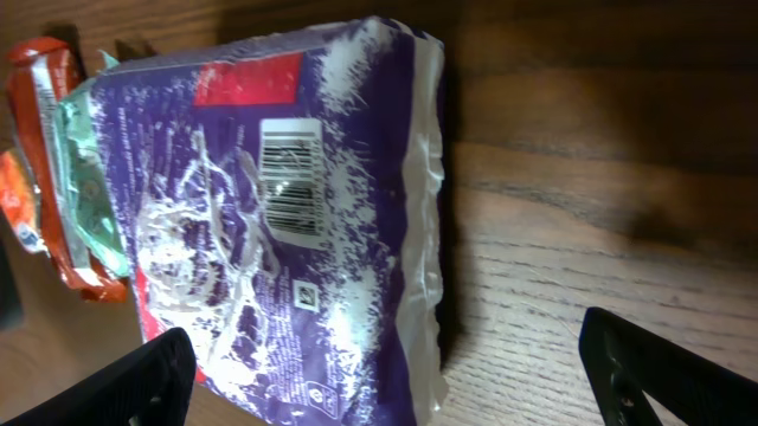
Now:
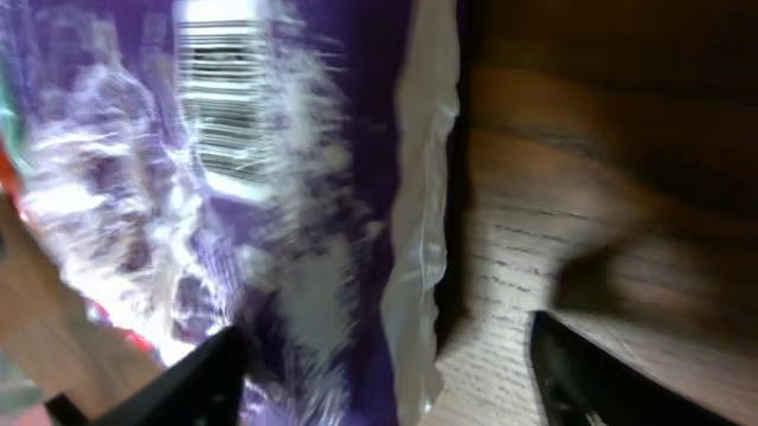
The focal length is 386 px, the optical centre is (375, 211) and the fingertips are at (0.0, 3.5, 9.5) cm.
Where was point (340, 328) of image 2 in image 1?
[369, 336]
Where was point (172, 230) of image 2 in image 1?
[242, 272]
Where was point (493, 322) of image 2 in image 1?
[484, 335]
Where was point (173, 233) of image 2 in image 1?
[243, 274]
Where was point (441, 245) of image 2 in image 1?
[437, 274]
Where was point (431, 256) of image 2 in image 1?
[431, 282]
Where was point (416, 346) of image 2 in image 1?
[424, 354]
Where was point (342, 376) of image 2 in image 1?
[371, 377]
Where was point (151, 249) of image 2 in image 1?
[229, 286]
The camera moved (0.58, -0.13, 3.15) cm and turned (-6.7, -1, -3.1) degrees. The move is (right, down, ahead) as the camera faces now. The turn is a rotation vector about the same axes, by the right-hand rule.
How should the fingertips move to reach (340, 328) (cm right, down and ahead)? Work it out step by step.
In image 1: (369, 336)
Lens distortion: small
With the camera's turn undone = (369, 336) rotated by (6.7, 1, 3.1) degrees = (370, 287)
Parallax in y = 287 - 328 = -41 px
Pixels from centre = 287 - 211 = 76 px
Depth = (focal length * move down - pixels from centre * move ahead) / parallax = (386 * (-0.13) - 76 * 3.15) / (-41) = (-50.18 - 239.4) / (-41) = -289.58 / (-41) = 7.1 cm
Right of the camera = (x - centre x) * depth / focal length = (340 - 375) * 7.1 / 386 = -0.6 cm
Down from the camera = (y - centre y) * depth / focal length = (328 - 211) * 7.1 / 386 = 2.2 cm
From the fingertips = (right, down, depth) - fingertips = (-0.6, 2.2, 7.1) - (0.0, 3.5, 9.5) = (-0.6, -1.3, -2.4) cm
Between the fingers? no
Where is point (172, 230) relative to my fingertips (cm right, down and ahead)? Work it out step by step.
In image 1: (242, 272)
Lens distortion: small
With the camera's turn undone = (242, 272) rotated by (6.7, 1, 3.1) degrees = (249, 219)
Parallax in x = 249 - 172 = 77 px
Pixels from centre = 249 - 375 = -126 px
Depth = (focal length * move right - pixels from centre * move ahead) / parallax = (386 * 0.58 - (-126) * 3.15) / 77 = (223.88 - (-396.9)) / 77 = 620.78 / 77 = 8.1 cm
Right of the camera = (x - centre x) * depth / focal length = (172 - 375) * 8.1 / 386 = -4.3 cm
Down from the camera = (y - centre y) * depth / focal length = (230 - 211) * 8.1 / 386 = 0.4 cm
From the fingertips = (right, down, depth) - fingertips = (-4.3, 0.4, 8.1) - (0.0, 3.5, 9.5) = (-4.3, -3.1, -1.4) cm
Between the fingers? no
